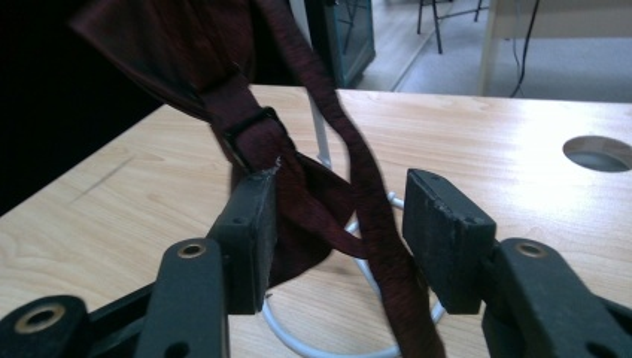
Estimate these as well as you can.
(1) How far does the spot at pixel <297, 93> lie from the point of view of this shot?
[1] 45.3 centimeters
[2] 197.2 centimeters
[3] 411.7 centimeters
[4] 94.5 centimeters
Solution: 1
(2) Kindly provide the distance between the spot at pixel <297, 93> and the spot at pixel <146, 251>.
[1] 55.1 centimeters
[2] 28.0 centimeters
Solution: 2
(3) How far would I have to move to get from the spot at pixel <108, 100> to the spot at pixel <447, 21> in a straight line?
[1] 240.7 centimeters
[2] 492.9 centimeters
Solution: 1
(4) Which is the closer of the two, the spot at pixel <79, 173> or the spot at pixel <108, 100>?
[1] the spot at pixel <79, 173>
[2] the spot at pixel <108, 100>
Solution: 1
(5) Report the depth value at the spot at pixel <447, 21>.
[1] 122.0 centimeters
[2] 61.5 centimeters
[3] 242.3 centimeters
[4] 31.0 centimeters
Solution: 3
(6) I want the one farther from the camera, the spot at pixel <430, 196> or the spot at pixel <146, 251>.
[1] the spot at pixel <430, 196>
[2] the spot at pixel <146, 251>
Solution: 2
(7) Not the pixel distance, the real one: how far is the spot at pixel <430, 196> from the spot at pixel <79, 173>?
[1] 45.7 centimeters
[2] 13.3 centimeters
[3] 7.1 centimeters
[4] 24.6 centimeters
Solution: 1
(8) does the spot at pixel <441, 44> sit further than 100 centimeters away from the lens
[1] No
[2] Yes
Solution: 2
